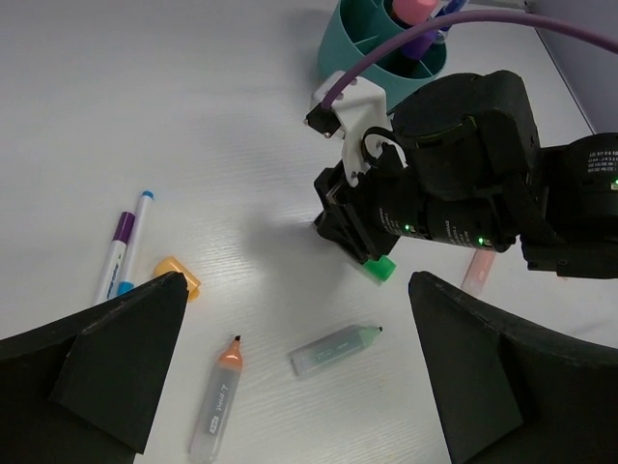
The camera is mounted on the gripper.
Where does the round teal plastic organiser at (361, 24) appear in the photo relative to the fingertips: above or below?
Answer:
Above.
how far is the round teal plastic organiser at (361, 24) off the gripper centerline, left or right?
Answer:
Right by 0.07 metres.
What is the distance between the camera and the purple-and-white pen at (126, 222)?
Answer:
0.35 metres.
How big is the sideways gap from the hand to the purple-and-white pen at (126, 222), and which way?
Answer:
Left by 0.16 metres.
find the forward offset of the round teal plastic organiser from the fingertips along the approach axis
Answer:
0.41 metres.
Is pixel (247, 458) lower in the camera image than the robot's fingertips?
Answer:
Yes.
